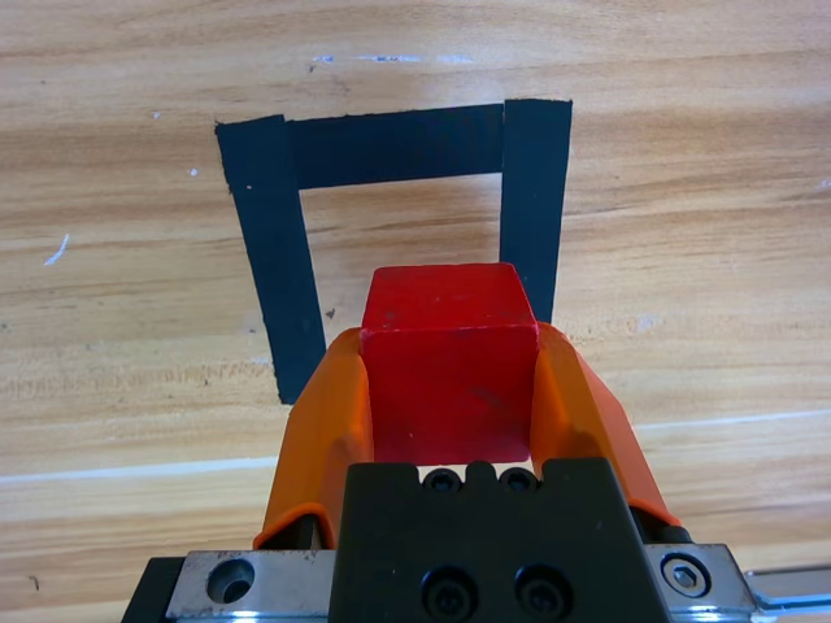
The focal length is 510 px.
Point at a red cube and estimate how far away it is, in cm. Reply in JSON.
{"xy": [448, 331], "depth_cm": 11.3}
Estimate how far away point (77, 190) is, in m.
0.151
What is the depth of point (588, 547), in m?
0.064
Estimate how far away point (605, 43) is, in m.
0.139
